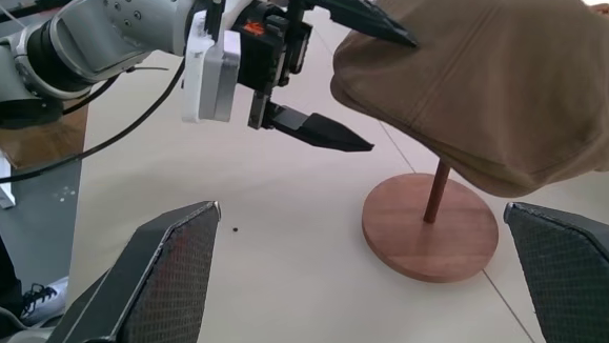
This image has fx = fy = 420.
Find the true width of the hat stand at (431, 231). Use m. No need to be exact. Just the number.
0.14

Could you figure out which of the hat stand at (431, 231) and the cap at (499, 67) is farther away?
hat stand

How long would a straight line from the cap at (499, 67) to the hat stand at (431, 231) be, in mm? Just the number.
199

